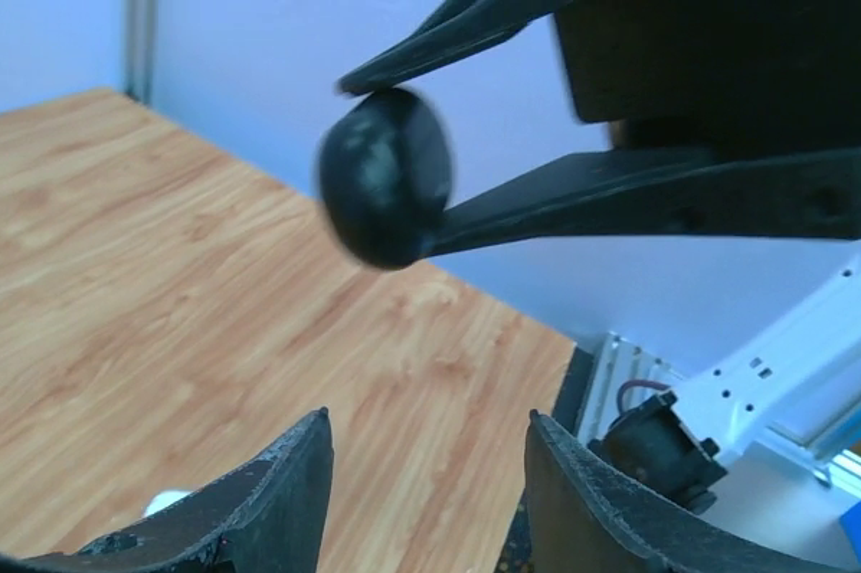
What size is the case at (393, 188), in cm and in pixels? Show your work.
Actual span: about 4.0 cm
Edges: (354, 109), (426, 253)
Span in pixels = sqrt((426 - 354)^2 + (253 - 109)^2) = 161 px
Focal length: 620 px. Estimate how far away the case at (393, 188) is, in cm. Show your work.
Depth = focal length * actual span / span in pixels = 620 * 4.0 / 161 = 15.4 cm
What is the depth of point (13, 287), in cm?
53.3
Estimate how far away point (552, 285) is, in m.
0.806
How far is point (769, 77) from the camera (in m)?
0.149
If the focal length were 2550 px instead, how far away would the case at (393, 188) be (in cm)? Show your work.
Depth = focal length * actual span / span in pixels = 2550 * 4.0 / 161 = 63.4 cm
